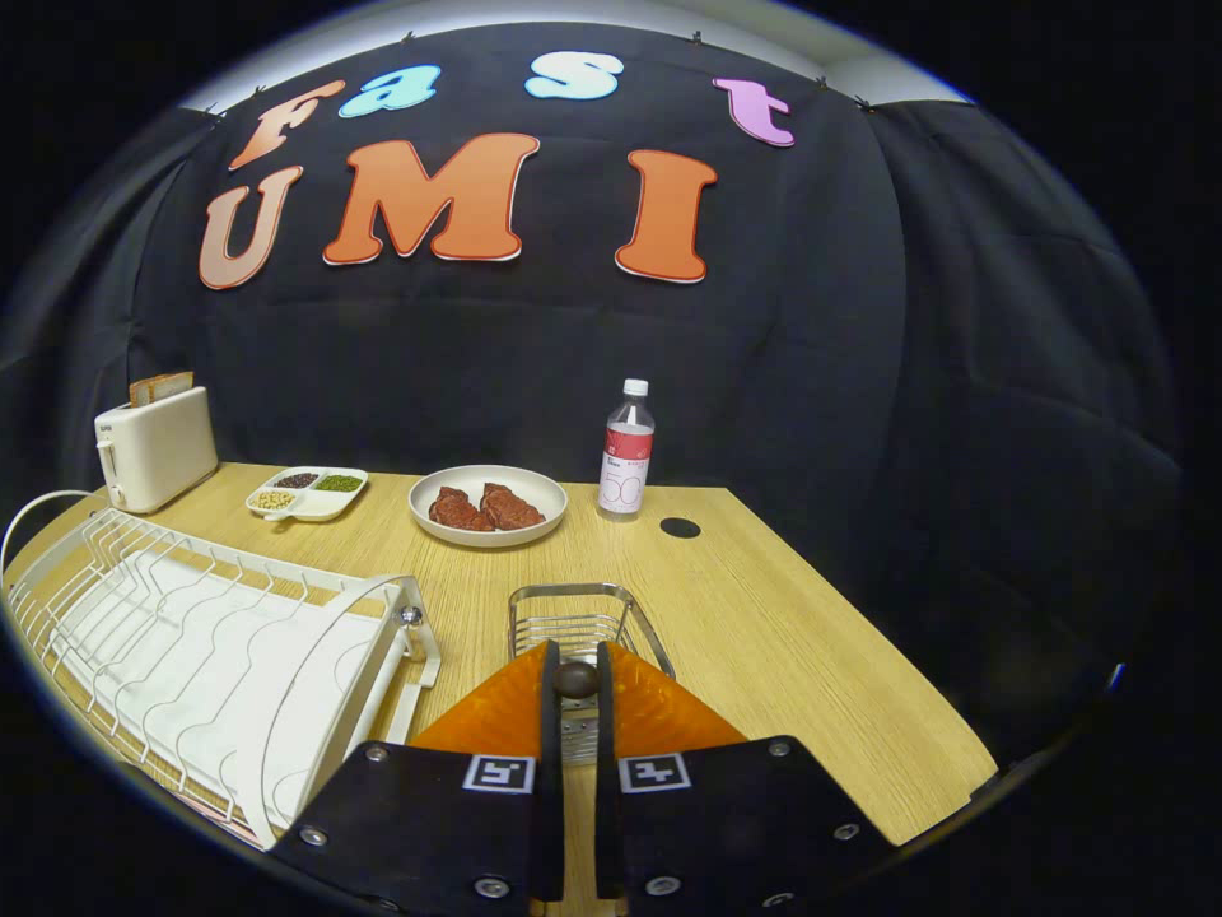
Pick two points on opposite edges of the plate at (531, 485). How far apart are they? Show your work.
Real span: about 18.9 cm
Edge pixels: (409, 506), (567, 506)
Apparent span = 567 - 409 = 158 px
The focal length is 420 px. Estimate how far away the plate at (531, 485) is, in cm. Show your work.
Distance from the camera = focal length * real span / apparent span = 420 * 18.9 / 158 = 50.2 cm
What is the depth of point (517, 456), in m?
0.668
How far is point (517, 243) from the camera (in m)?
0.540
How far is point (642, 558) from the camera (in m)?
0.423
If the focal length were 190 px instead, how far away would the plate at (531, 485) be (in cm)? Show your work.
Distance from the camera = focal length * real span / apparent span = 190 * 18.9 / 158 = 22.7 cm
